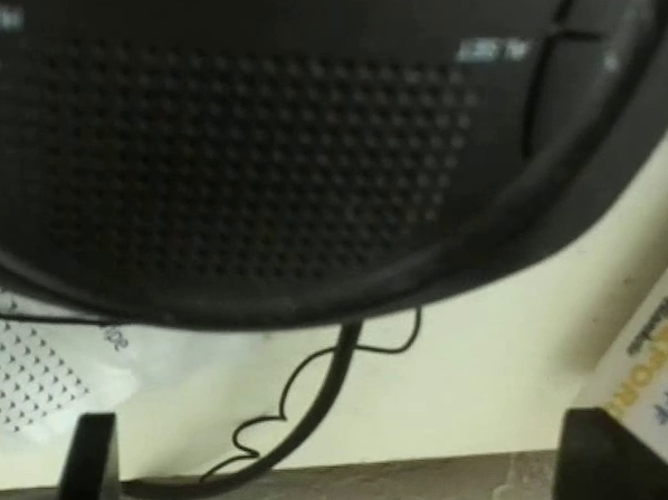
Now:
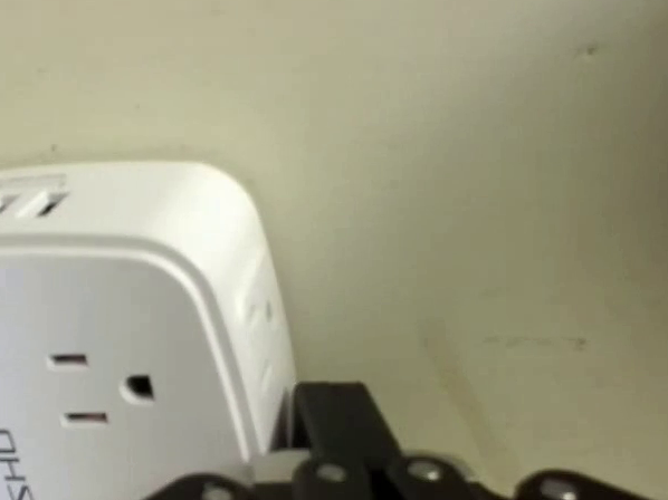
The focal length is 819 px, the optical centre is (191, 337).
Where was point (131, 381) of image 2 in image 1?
out of view
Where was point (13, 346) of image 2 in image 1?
out of view
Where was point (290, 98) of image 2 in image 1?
out of view
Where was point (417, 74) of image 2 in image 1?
out of view
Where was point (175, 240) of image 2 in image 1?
out of view
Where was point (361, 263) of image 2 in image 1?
out of view
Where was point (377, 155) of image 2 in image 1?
out of view
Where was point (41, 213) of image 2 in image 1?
out of view
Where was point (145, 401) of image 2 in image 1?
out of view
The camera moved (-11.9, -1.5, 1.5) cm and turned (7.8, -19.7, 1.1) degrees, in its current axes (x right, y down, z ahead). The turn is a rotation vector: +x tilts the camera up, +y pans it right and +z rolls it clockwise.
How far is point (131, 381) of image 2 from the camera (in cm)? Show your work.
In image 1: out of view, so can't triangulate
Depth by eye ≈ 15.0 cm
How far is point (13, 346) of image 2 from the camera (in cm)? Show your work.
In image 1: out of view, so can't triangulate
Depth by eye ≈ 14.9 cm
